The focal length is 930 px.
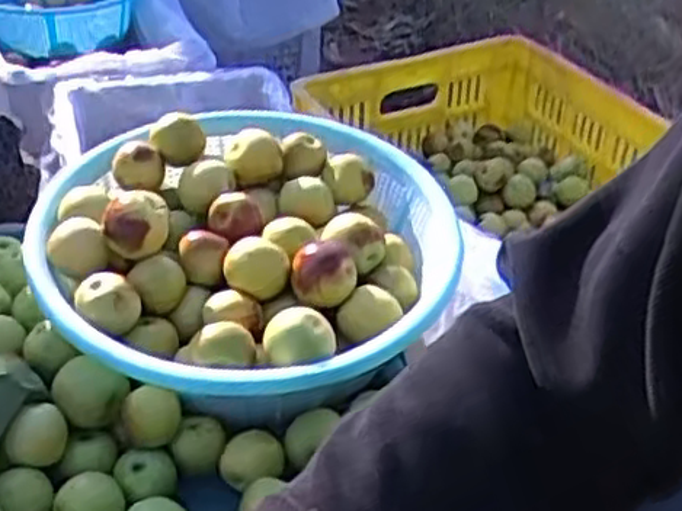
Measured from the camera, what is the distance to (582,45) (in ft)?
5.981

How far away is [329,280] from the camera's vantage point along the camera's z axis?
551 mm

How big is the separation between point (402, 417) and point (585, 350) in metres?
0.080

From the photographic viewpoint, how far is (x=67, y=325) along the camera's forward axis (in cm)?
52.1

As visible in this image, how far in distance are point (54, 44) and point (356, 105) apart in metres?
0.500

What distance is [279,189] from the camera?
26.10 inches

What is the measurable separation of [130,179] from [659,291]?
41.0 cm

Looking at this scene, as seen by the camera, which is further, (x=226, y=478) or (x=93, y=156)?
(x=93, y=156)

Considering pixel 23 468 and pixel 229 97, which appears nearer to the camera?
pixel 23 468

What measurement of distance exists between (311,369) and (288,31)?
124.2 cm

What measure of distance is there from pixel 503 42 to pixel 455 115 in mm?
119

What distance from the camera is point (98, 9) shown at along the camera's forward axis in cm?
144.1

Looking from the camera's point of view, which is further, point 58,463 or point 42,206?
point 42,206

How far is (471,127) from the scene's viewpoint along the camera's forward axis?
130.7 cm

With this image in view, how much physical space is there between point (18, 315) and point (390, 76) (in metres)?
0.749

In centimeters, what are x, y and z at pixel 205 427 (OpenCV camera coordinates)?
(-7.8, 10.0, 53.5)

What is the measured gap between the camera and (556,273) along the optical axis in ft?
1.205

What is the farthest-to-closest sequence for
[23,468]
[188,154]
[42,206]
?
1. [188,154]
2. [42,206]
3. [23,468]

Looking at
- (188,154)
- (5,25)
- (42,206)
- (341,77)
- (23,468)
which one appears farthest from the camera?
(5,25)

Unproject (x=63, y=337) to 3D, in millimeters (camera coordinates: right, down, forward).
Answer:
(-159, 47, 527)

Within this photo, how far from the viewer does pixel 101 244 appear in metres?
0.559

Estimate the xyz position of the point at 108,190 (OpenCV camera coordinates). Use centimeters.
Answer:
(-15.5, -4.3, 61.4)

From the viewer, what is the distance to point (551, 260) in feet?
1.210
